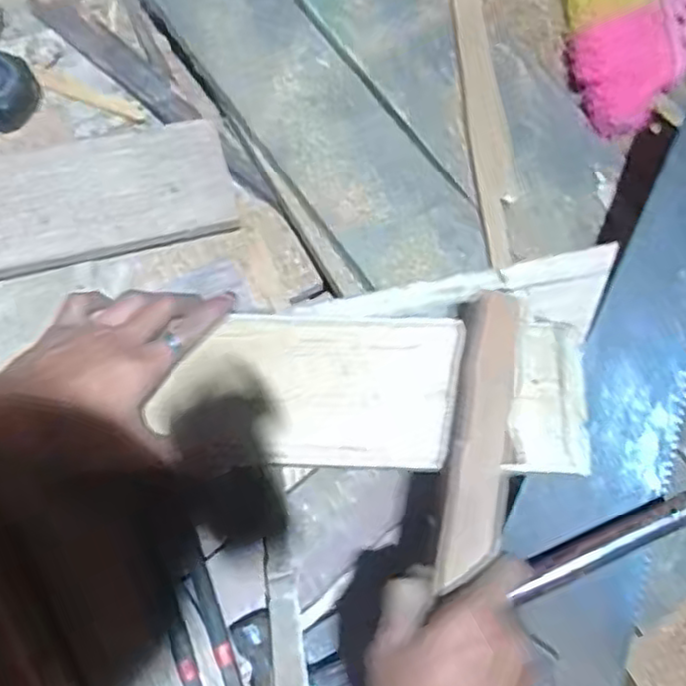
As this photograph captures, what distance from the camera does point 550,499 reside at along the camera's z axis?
1.633ft

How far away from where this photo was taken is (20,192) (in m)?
0.593

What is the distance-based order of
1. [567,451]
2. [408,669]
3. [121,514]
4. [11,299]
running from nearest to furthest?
[408,669]
[567,451]
[11,299]
[121,514]

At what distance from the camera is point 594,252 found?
0.531m

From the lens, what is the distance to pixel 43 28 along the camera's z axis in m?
0.679

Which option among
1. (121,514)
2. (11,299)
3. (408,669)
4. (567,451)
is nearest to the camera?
(408,669)

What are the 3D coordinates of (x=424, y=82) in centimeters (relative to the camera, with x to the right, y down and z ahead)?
(7.3, -23.4, 62.9)

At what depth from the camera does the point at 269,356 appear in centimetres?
48.2

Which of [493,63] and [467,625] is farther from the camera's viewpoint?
[493,63]

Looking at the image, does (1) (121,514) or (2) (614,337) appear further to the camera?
(1) (121,514)

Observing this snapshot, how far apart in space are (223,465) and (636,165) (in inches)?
17.20

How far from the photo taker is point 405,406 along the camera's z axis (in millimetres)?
470

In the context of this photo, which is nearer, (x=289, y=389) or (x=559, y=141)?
(x=289, y=389)

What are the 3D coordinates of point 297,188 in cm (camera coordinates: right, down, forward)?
(-3.8, -13.0, 59.2)

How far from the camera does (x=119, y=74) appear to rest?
676mm

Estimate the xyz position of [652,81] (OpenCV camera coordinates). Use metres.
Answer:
(0.273, -0.231, 0.617)

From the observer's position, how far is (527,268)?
0.532 metres

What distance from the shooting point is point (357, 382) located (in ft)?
1.562

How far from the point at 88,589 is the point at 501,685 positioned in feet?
1.420

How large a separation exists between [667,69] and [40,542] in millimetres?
711

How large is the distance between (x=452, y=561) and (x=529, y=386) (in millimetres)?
133

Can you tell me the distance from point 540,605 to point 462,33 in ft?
1.614

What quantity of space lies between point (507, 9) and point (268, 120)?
25.1 centimetres
